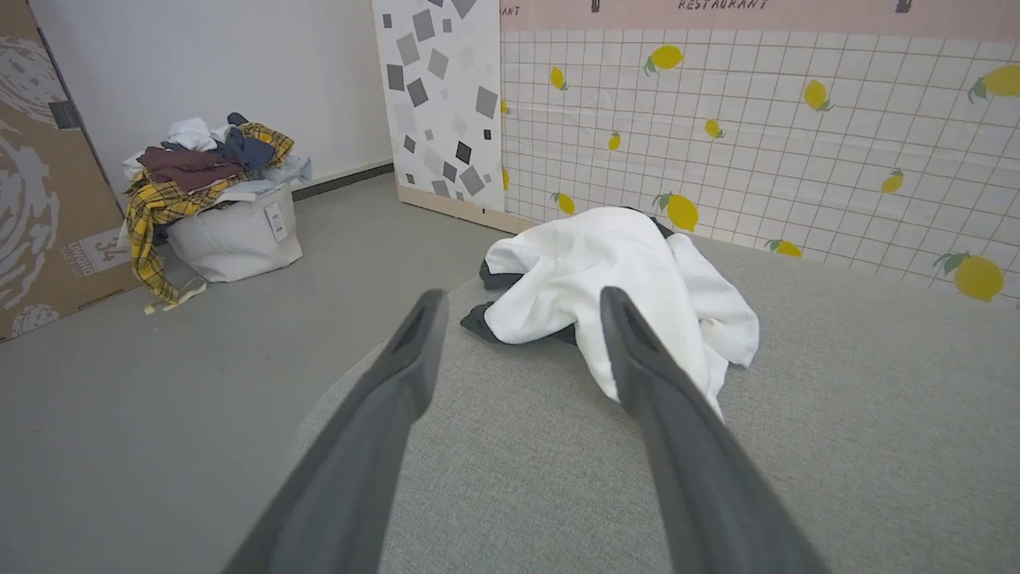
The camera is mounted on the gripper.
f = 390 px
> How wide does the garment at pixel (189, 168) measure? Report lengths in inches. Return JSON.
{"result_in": 4.0}
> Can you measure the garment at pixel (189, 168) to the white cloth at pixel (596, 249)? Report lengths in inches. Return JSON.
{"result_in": 45.2}
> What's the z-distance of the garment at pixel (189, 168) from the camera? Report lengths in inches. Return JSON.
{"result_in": 38.6}
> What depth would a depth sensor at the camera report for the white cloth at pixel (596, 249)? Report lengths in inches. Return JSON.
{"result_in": 11.8}
